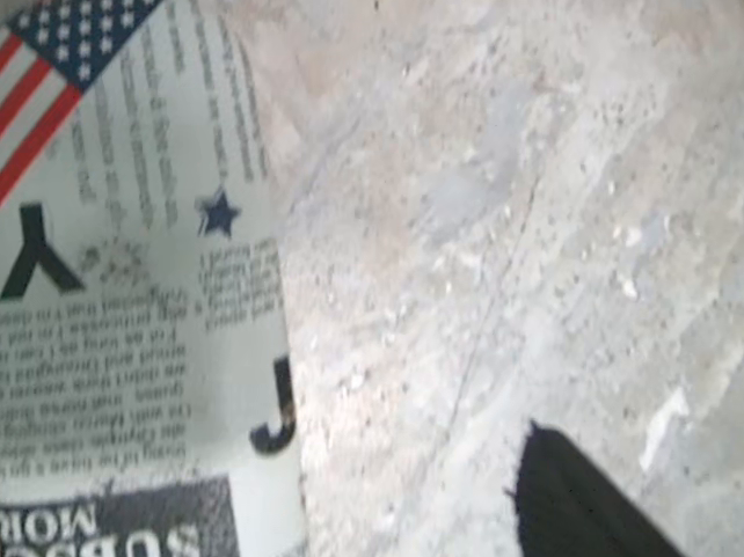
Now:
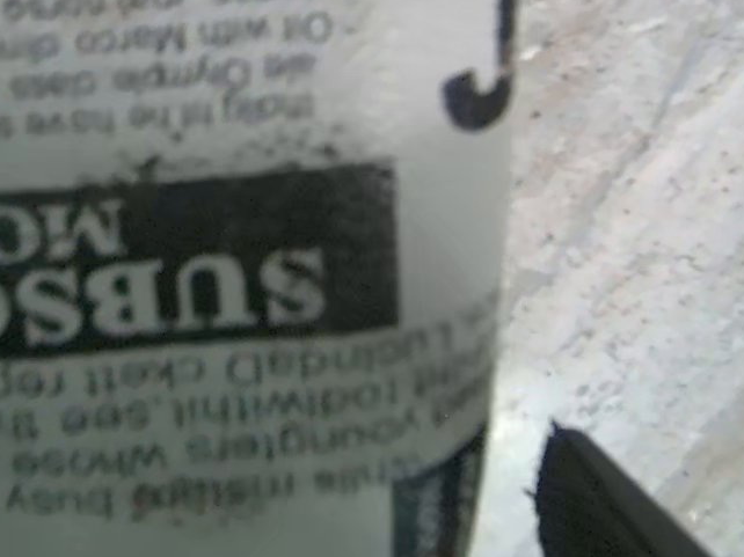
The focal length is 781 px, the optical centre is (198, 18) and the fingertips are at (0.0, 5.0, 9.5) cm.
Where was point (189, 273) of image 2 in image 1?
[131, 543]
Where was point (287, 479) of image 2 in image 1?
out of view
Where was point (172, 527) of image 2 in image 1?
out of view
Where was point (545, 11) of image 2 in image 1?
[360, 355]
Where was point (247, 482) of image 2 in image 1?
out of view
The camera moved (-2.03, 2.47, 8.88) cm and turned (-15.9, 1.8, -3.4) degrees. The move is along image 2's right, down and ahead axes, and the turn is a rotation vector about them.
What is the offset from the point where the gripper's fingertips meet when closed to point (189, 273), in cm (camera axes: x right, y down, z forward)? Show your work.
In image 1: (131, 543)
Lens distortion: small
With the camera's turn undone = (131, 543) rotated by (15.9, -1.8, 3.4) degrees = (95, 268)
Parallax in x = 95 − 189 = -94 px
Pixels from centre = 95 − 198 = -103 px
Depth = (focal length × move right − pixels from centre × move ahead) ÷ parallax = (781 × (-2.03) − (-103) × 8.88) ÷ (-94) = (-1585.43 − (-914.64)) ÷ (-94) = -670.79 ÷ (-94) = 7.1 cm
Right of the camera = (x − centre x) × depth ÷ focal length = (189 − 198) × 7.1 ÷ 781 = -0.1 cm
Down from the camera = (y − centre y) × depth ÷ focal length = (273 − 18) × 7.1 ÷ 781 = 2.3 cm
From the fingertips = (right, down, depth) − fingertips = (-0.1, 2.3, 7.1) − (0.0, 5.0, 9.5) = (-0.1, -2.7, -2.4) cm
Between the fingers? no
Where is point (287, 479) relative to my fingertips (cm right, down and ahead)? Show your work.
In image 1: out of view, so can't triangulate
Depth ≈ 7.6 cm
Right of the camera ≈ 0.9 cm
Down from the camera ≈ 4.2 cm
From the fingertips = (right, down, depth) − fingertips = (0.9, 4.2, 7.6) − (0.0, 5.0, 9.5) = (0.9, -0.8, -1.9) cm
Between the fingers? maybe
